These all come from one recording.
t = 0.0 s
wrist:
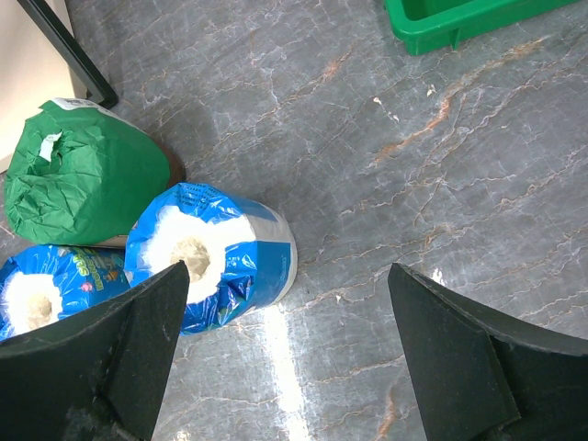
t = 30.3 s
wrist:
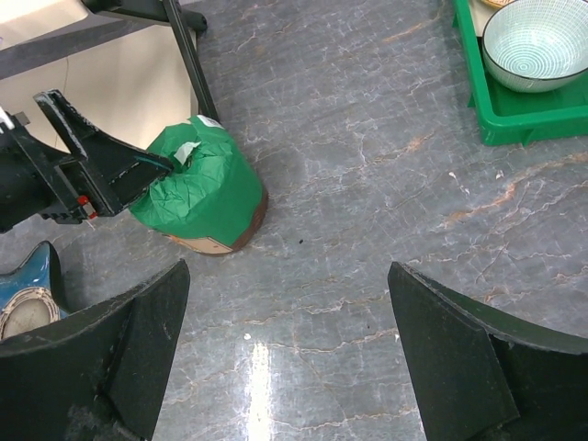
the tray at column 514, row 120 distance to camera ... 34 centimeters
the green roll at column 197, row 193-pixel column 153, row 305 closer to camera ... Pixel column 153, row 305
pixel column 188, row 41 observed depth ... 44 centimeters
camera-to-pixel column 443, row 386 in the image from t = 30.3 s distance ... 10 centimeters
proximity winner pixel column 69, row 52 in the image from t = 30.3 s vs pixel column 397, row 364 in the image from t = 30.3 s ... Pixel column 397, row 364 in the image from t = 30.3 s
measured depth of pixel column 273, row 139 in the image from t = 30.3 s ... 47 centimeters
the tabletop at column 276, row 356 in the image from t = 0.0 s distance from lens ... 34 centimeters
